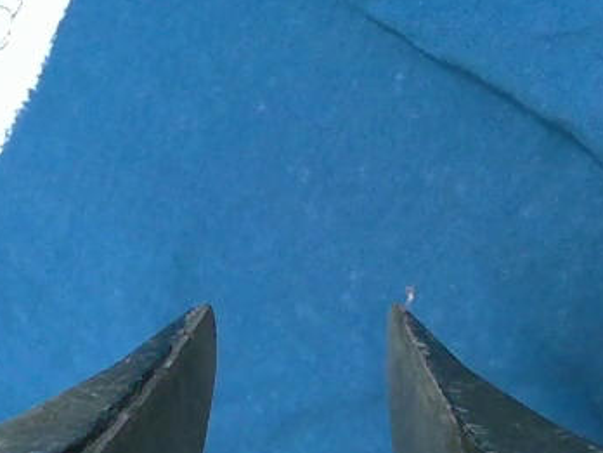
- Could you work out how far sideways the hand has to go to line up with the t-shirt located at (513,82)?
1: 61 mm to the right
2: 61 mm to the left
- 1
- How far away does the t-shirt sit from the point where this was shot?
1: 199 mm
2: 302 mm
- 1
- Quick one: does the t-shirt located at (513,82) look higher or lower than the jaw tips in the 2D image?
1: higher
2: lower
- 1
